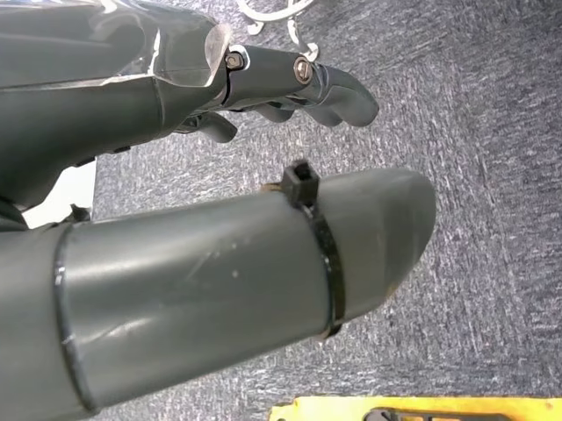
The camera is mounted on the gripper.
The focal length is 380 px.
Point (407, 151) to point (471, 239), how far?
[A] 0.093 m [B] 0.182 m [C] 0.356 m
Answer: B
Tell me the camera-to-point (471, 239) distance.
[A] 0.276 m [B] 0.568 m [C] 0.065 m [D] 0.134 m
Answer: B
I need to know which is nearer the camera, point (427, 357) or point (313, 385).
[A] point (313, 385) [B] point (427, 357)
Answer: B
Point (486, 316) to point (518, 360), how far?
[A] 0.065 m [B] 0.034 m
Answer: A
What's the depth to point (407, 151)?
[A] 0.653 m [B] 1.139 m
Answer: A
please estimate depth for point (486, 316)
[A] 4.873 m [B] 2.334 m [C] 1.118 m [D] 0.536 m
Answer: D
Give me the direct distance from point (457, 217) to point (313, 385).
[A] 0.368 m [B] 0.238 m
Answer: A
